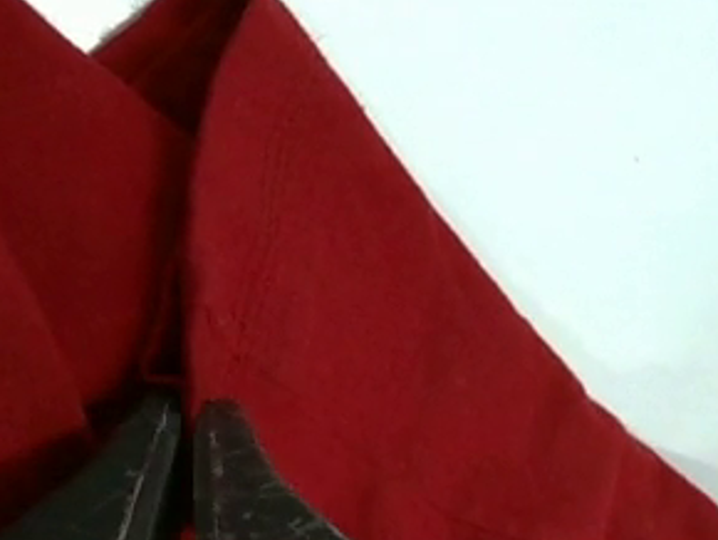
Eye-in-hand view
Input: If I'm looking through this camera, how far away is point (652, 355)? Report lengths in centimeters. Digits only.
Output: 28.6
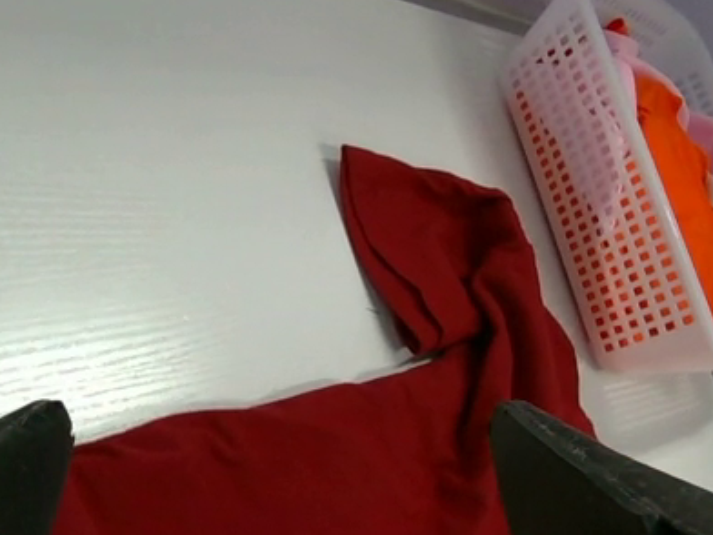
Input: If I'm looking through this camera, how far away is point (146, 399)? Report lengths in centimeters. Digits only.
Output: 29.2
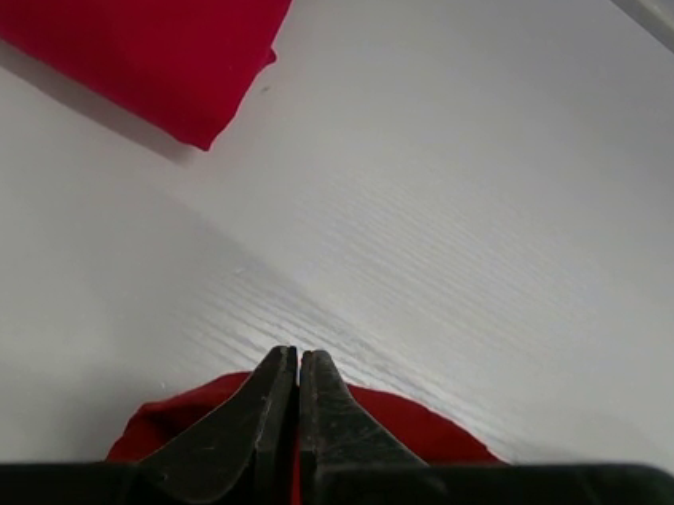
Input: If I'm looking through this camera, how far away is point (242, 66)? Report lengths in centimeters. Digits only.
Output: 25.4
